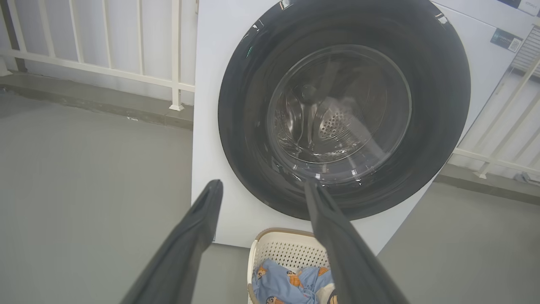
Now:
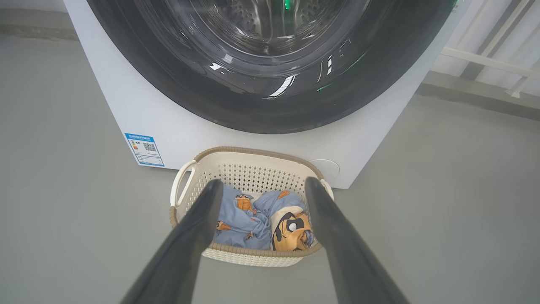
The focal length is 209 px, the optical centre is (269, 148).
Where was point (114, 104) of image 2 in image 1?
[197, 191]
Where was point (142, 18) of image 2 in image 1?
[253, 142]
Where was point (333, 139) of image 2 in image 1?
[362, 224]
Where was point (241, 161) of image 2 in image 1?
[287, 240]
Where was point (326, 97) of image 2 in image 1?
[365, 197]
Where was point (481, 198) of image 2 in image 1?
[473, 271]
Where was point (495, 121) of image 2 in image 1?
[470, 200]
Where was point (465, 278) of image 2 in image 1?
out of view
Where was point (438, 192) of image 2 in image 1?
[438, 267]
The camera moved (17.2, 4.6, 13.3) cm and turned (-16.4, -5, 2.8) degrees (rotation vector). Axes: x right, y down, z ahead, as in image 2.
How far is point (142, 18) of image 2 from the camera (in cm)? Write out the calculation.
In image 1: (253, 142)
Lens distortion: small
Corrected for the turn = (253, 142) rotated by (16.4, 5, -2.8) degrees = (269, 80)
Parallax in x = 269 − 142 = 127 px
Pixels from centre = 269 − 269 = 0 px
Depth = (focal length × move right − pixels from centre × move ahead) / parallax = (209 × 17.2 − 0 × 13.3) / 127 = (3594.8 − 0) / 127 = 3594.8 / 127 = 28.3 cm
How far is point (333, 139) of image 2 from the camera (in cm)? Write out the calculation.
In image 1: (362, 224)
Lens distortion: small
Corrected for the turn = (362, 224) rotated by (16.4, 5, -2.8) degrees = (381, 158)
Parallax in x = 381 − 333 = 48 px
Pixels from centre = 381 − 269 = 112 px
Depth = (focal length × move right − pixels from centre × move ahead) / parallax = (209 × 17.2 − 112 × 13.3) / 48 = (3594.8 − 1489.6) / 48 = 2105.2 / 48 = 43.9 cm
